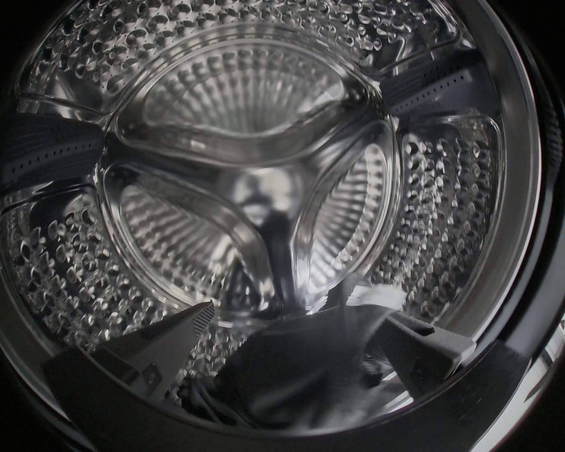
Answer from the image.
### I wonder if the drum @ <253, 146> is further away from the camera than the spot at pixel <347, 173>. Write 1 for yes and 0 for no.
0

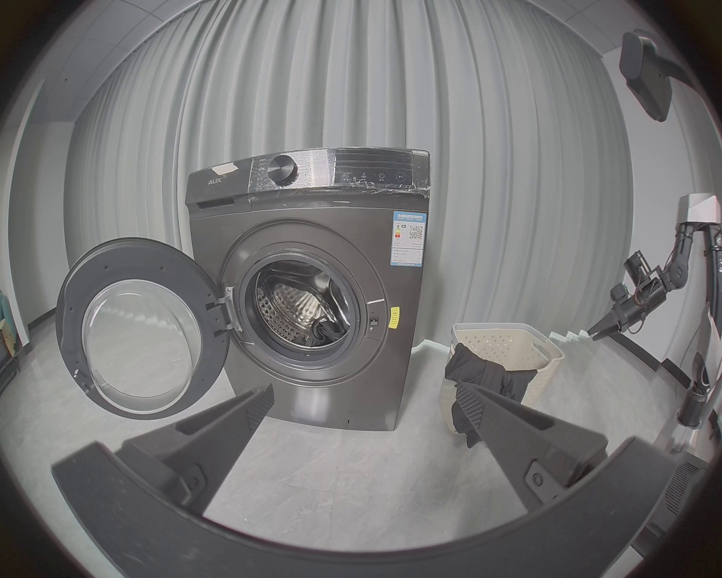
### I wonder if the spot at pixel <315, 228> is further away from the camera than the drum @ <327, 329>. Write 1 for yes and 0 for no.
0

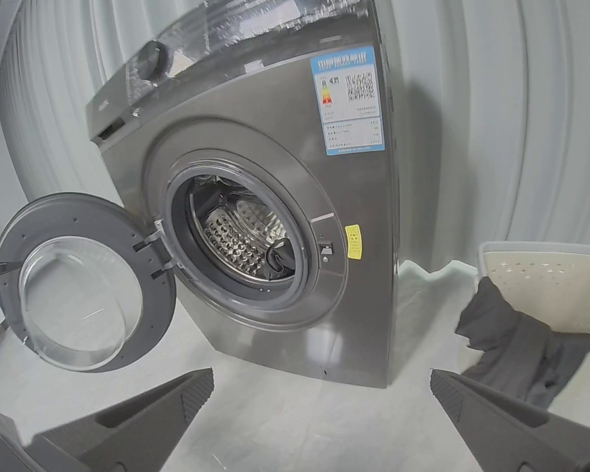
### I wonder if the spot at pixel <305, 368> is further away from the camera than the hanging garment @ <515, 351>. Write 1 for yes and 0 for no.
1

